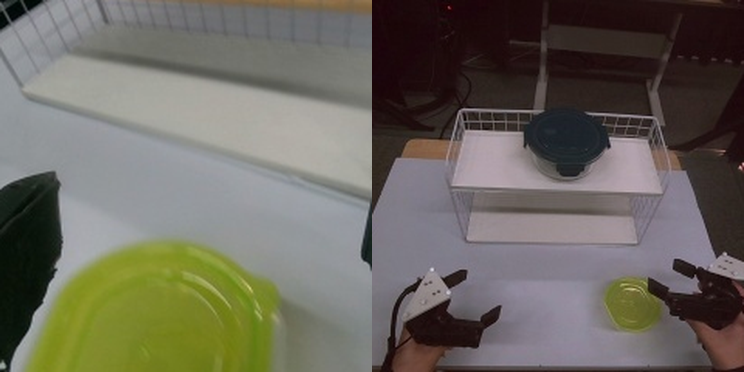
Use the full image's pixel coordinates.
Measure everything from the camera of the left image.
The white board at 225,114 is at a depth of 13.0 inches.
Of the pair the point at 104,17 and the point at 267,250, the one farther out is the point at 104,17.
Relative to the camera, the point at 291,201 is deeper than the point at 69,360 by 4.1 inches.
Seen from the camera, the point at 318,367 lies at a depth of 7.9 inches.
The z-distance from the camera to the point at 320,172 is 10.5 inches.
